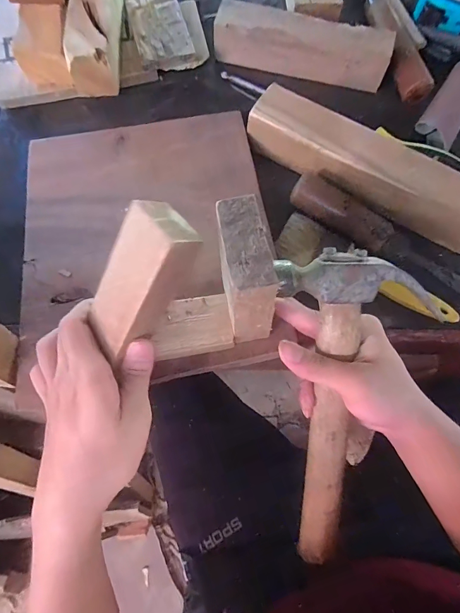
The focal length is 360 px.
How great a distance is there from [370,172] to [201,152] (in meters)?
0.16

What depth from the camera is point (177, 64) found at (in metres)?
0.40

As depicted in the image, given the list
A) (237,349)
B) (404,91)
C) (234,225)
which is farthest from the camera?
(404,91)

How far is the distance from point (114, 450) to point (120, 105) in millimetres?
374

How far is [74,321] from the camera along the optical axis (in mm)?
253

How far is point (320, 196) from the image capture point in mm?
339

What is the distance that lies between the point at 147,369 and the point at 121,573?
820 millimetres

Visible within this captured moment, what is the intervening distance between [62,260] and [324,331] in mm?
234

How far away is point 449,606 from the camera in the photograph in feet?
1.11

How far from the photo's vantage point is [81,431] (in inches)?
9.10

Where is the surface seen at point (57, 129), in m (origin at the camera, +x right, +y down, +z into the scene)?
(-0.194, -0.199, 0.406)

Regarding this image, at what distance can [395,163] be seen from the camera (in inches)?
13.06

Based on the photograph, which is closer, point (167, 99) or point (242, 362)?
point (242, 362)

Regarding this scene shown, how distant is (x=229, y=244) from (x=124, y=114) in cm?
30.2

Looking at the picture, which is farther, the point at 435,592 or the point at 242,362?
the point at 435,592

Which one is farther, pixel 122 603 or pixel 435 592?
pixel 122 603

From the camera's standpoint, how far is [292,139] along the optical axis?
343 mm

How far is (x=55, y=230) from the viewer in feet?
1.08

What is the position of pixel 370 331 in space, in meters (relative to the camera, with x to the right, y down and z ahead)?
(0.106, 0.019, 0.273)

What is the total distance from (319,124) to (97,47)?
9.05 inches

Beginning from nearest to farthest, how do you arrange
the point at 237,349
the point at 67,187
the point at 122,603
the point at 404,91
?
the point at 237,349
the point at 67,187
the point at 404,91
the point at 122,603

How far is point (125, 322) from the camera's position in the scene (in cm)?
23.7

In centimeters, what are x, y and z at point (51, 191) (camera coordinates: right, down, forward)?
(-16.6, -10.7, 33.5)
